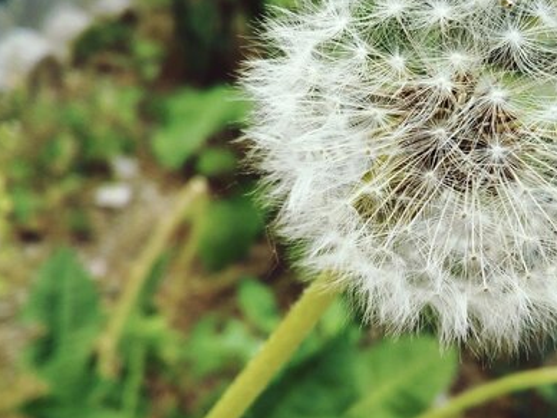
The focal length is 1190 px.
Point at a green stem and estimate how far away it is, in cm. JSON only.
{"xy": [142, 273], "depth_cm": 38.3}
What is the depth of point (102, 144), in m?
0.484
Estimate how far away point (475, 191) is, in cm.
23.7
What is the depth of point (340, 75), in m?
0.248
